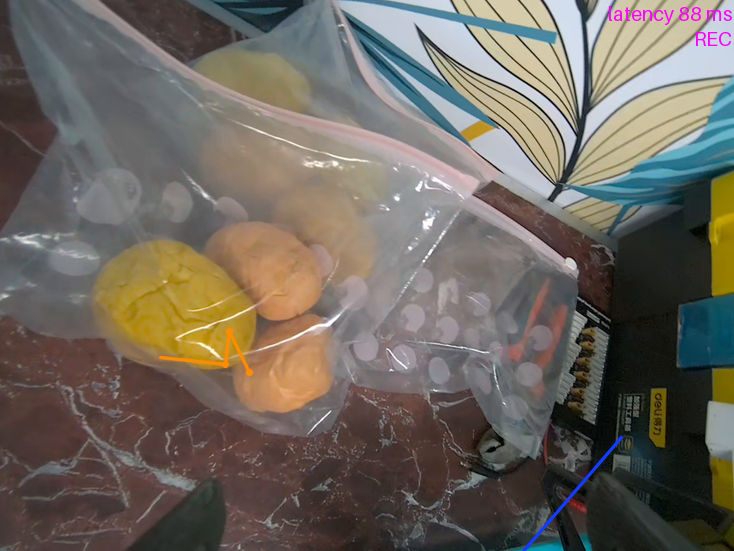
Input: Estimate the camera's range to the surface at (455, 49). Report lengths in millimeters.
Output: 362mm.
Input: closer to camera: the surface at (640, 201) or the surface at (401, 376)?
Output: The surface at (401, 376).
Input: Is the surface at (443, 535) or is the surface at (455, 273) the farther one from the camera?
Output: The surface at (455, 273).
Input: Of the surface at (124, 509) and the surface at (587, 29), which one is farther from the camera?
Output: The surface at (587, 29).
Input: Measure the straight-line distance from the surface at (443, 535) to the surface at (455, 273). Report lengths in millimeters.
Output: 233mm.
